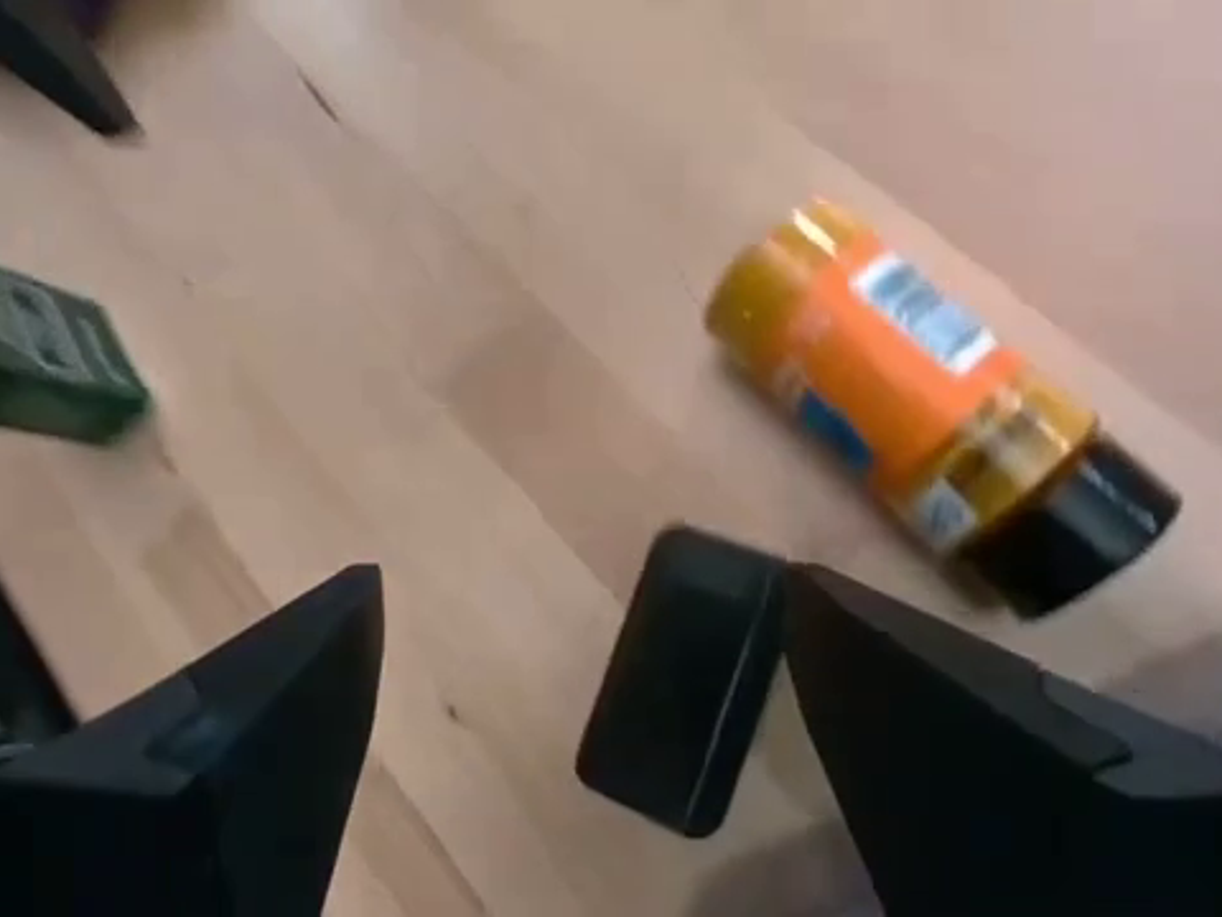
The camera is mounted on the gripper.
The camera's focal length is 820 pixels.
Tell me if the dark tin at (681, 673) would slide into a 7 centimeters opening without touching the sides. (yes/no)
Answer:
Yes.
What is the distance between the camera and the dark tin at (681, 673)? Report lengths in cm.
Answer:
17.0
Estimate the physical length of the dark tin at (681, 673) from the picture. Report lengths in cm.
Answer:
5.9
